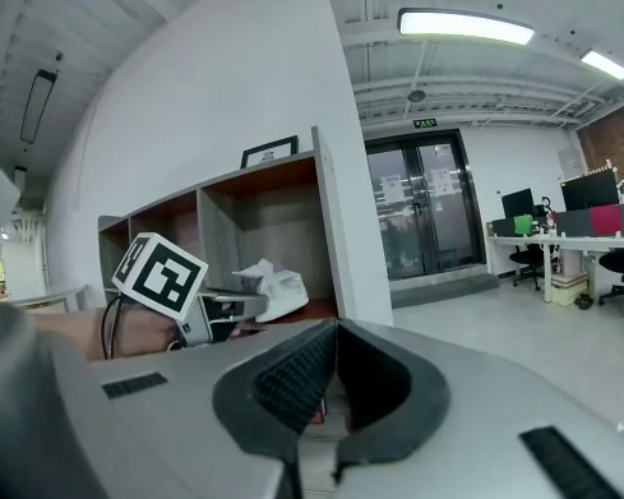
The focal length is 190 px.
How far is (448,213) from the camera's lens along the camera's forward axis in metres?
2.394

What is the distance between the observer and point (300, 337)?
0.092 meters

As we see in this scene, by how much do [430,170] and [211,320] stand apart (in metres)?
3.187

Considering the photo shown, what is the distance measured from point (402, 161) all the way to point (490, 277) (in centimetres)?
223.2

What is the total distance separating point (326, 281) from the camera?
0.426 metres

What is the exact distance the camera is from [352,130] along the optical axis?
1.267 ft

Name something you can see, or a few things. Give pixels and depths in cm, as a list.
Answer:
- pack (274, 289): 31.7 cm

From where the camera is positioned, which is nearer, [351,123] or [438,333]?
[351,123]

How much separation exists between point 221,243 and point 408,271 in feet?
9.284

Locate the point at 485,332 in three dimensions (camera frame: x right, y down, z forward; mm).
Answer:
(1577, 839, 1321)

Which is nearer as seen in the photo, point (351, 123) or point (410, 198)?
point (351, 123)

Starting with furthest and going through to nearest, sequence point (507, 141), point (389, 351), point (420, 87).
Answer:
1. point (507, 141)
2. point (420, 87)
3. point (389, 351)

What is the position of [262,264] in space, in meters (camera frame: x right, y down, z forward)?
(-0.101, 0.032, 0.394)

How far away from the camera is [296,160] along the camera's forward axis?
294mm

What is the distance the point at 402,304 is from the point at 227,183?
2.784 meters

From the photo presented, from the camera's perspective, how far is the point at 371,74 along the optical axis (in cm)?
150.4

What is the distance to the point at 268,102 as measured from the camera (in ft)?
1.436

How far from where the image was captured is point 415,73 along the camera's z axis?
127.6 cm
